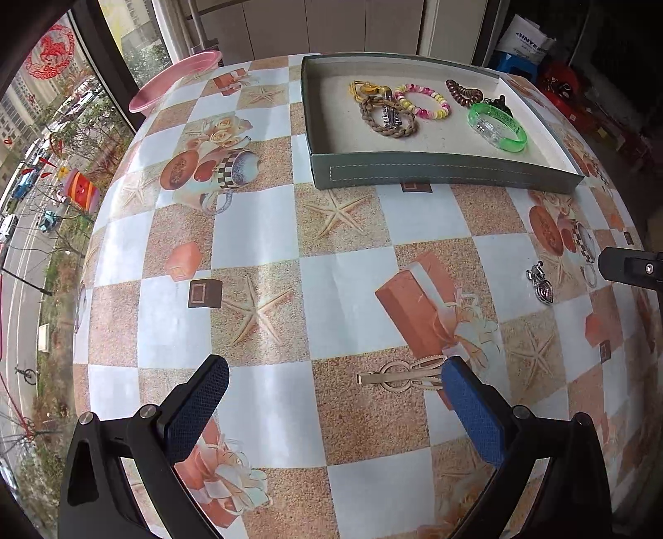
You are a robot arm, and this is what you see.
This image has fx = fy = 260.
* **the flat gold hair clip at x=400, y=376 depth value:** 13.9 cm
* **the tablecloth at x=257, y=231 depth value:** 17.4 cm
* **the spot at x=193, y=222 depth value:** 17.4 cm
* **the spot at x=344, y=398 depth value:** 13.7 cm
* **the spot at x=394, y=463 depth value:** 12.2 cm
* **the spot at x=460, y=461 depth value:** 11.9 cm
